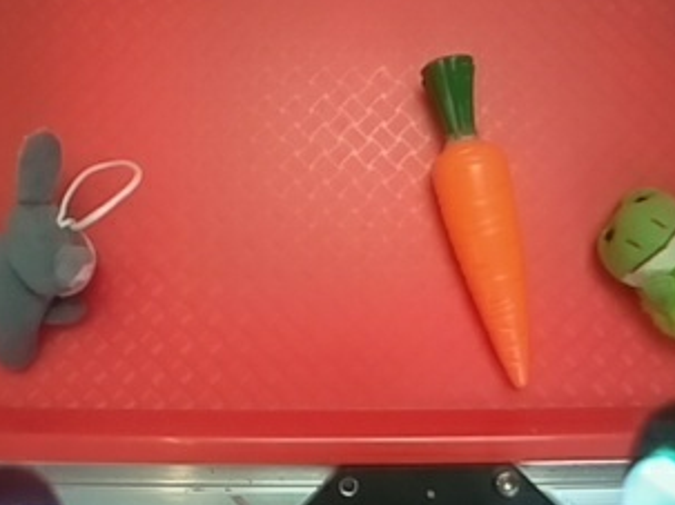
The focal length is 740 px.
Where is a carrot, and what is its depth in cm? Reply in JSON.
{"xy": [480, 216], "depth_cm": 28.1}
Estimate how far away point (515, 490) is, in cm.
28.3
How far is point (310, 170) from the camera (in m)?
0.298
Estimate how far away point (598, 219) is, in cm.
29.6
